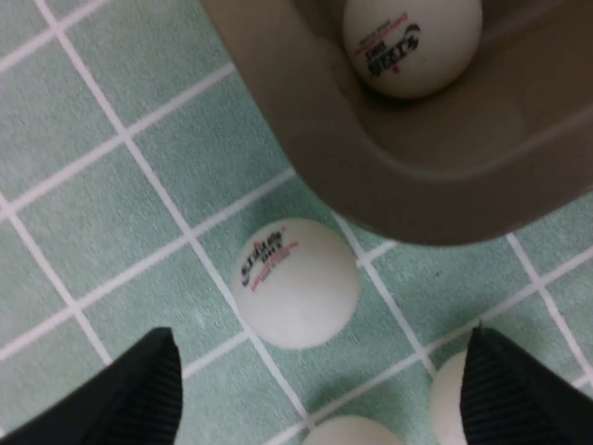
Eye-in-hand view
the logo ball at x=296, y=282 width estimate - 3.9 cm.
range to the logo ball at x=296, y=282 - 15.9 cm.
